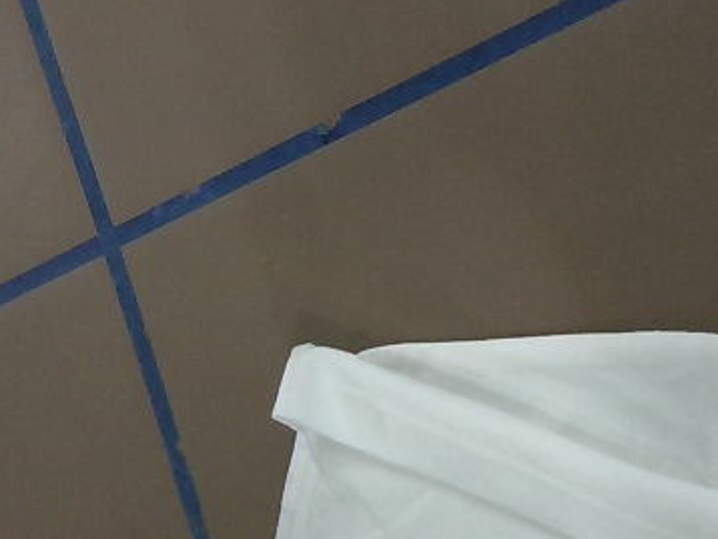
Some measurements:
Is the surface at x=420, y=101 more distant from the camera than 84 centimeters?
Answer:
no
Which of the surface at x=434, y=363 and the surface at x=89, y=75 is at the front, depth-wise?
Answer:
the surface at x=434, y=363
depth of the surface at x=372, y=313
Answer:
about 38.9 centimeters
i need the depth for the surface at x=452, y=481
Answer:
about 37.1 centimeters
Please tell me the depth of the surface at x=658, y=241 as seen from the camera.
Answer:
about 33.5 centimeters
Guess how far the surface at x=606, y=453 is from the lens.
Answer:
about 34.4 centimeters
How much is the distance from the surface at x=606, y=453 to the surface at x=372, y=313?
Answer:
about 11.1 centimeters
